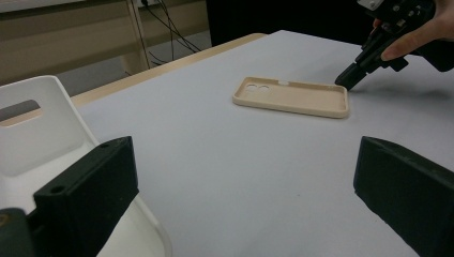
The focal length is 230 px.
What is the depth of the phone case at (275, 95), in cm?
35.6
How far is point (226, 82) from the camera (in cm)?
42.9
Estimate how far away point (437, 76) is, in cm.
39.3
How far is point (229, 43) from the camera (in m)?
0.672
